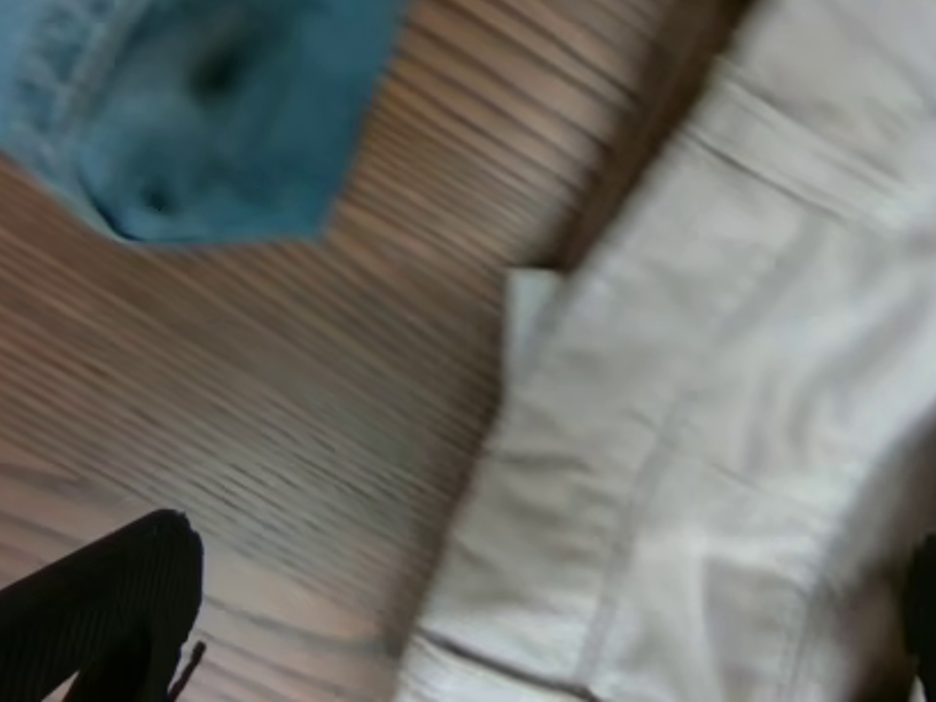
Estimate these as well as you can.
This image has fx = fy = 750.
Along the approach axis, how far is the cloth @ x=138, y=21 ahead of the jaws (cm)? About 6.1 centimetres along the axis.
In the wrist camera image, what side-to-side and up-down translation aligns the tool tip with the cloth @ x=138, y=21 (cm)? 7.0 centimetres to the left and 5.8 centimetres up.
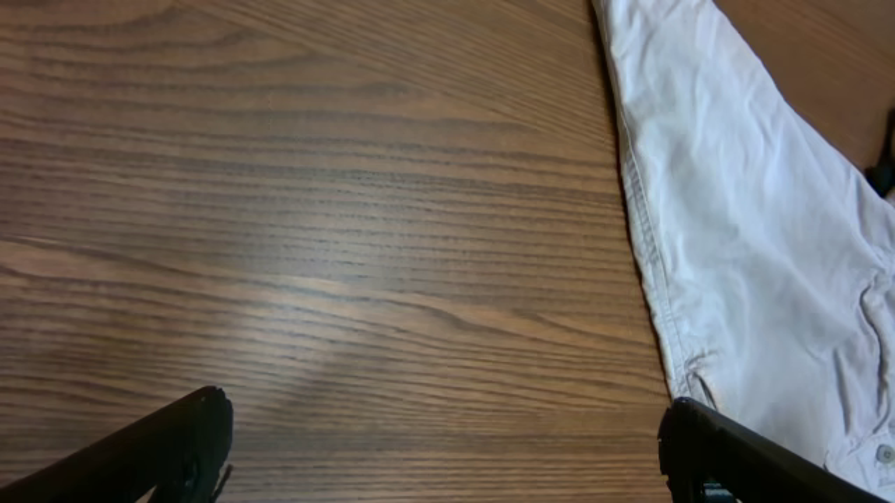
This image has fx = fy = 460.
Along the approach axis, how far is the cloth @ x=762, y=222 ahead of the jaws (cm)? About 29.5 centimetres along the axis.
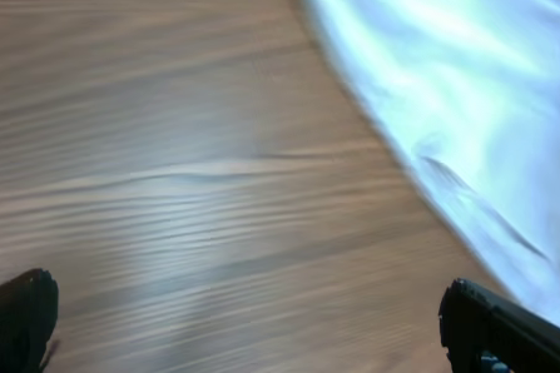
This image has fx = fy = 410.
Along the approach axis, how far is the cloth @ x=485, y=39 ahead of the jaws (cm)? About 34.9 centimetres along the axis.
